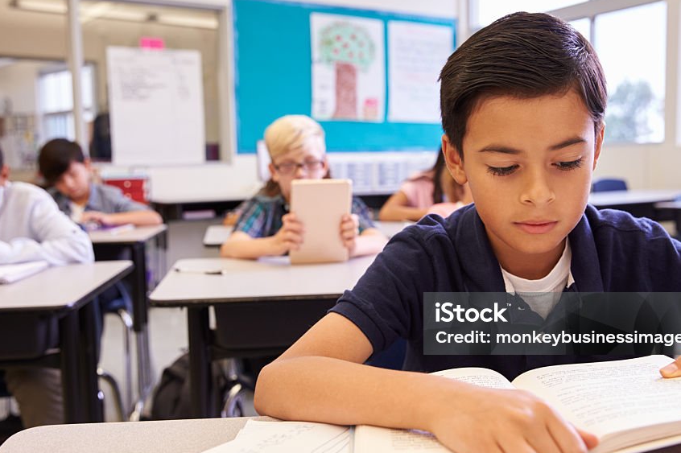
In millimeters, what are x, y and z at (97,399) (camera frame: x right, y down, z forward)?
(-653, 466, 1652)

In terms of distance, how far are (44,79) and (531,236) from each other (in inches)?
193

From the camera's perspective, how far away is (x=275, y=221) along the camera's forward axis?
2146mm

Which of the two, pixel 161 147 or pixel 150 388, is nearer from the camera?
pixel 150 388

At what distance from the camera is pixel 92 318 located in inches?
65.3

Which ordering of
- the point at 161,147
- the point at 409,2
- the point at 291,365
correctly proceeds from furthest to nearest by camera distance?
1. the point at 409,2
2. the point at 161,147
3. the point at 291,365

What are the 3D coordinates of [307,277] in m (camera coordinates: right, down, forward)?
(-0.09, 0.13, 1.62)

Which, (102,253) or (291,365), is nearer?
(291,365)

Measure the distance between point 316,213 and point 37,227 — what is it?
39.0 inches

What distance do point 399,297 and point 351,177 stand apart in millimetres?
4328

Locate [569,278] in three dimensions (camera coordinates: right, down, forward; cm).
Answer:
(34, 8, 90)

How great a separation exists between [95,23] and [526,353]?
15.0 feet

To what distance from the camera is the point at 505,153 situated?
77 centimetres

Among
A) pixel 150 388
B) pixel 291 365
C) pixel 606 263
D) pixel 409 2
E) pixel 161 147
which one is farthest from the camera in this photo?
pixel 409 2

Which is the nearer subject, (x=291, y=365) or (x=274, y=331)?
(x=291, y=365)

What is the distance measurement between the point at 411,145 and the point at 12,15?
3415mm

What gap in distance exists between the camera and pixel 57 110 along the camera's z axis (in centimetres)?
474

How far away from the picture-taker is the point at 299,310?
1.49 meters

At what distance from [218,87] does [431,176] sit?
2.56 metres

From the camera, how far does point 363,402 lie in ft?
2.02

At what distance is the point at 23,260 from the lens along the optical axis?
1882mm

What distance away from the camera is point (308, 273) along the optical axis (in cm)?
166

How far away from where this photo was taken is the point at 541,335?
0.88m
